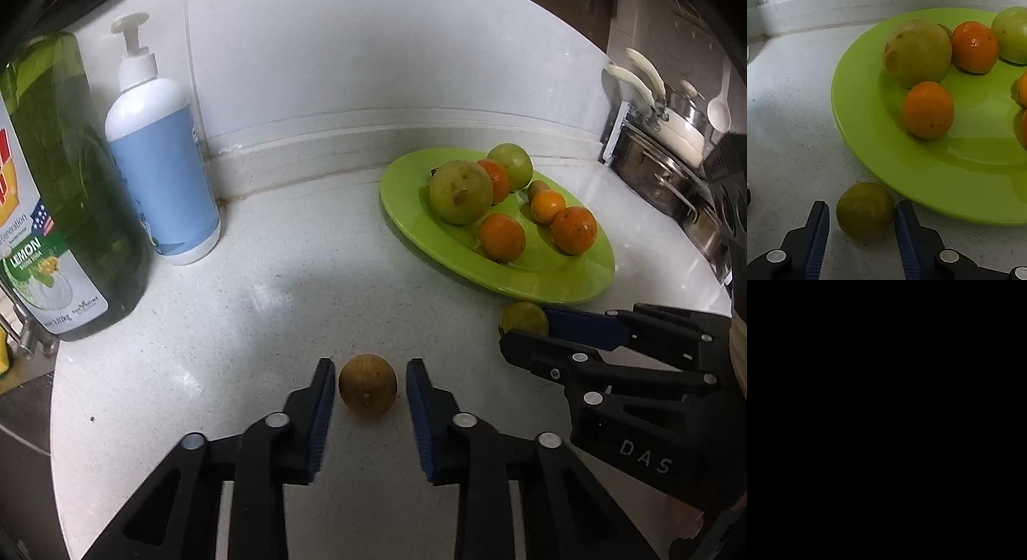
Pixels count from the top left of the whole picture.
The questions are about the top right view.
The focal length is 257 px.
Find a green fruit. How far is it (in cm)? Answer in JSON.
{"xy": [865, 211], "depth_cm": 11.3}
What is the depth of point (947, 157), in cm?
14.4
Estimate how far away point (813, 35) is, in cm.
27.5
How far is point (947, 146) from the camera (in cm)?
15.2
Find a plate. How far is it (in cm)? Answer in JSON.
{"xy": [979, 186], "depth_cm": 12.3}
